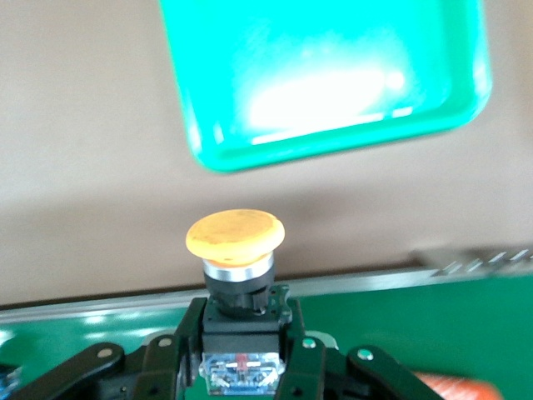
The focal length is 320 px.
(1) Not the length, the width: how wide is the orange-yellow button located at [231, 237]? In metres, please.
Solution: 0.041 m
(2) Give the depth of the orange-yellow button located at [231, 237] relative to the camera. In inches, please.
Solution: 5.1 in
